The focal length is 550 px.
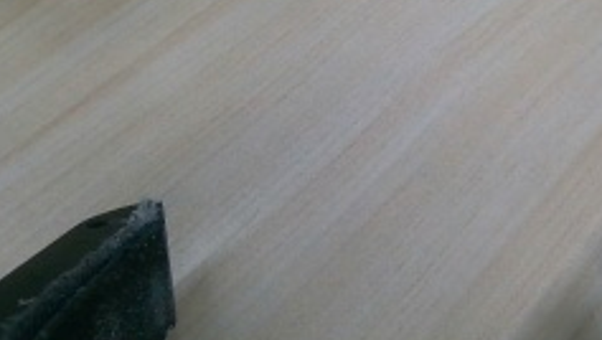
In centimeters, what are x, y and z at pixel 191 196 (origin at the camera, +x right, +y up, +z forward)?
(-2.1, -0.5, 11.5)

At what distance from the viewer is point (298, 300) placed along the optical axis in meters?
0.10

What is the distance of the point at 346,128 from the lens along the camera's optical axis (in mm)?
121

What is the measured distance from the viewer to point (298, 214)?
11.3cm

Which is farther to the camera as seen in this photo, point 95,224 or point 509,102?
point 509,102

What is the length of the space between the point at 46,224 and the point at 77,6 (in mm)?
53

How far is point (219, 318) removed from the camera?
104 millimetres

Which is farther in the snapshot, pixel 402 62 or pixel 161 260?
pixel 402 62

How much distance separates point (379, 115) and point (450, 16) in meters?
0.03

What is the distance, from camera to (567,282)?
0.10m

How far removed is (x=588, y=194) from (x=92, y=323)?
3.84 inches

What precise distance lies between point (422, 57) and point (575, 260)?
0.06 meters

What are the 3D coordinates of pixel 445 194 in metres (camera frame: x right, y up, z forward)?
(0.031, -0.005, 0.113)

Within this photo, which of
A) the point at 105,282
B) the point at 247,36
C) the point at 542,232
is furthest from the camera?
the point at 247,36

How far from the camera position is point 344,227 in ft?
0.36

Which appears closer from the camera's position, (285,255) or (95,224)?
(95,224)

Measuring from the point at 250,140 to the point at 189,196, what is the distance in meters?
0.02

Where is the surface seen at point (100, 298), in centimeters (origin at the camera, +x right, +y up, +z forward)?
(-2.4, -1.6, 7.1)

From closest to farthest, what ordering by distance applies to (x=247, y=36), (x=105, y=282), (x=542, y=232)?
(x=105, y=282), (x=542, y=232), (x=247, y=36)

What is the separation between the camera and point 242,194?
0.12m

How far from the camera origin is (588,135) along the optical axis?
0.12 metres

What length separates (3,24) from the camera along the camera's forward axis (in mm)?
134

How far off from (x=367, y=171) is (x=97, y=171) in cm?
5.4
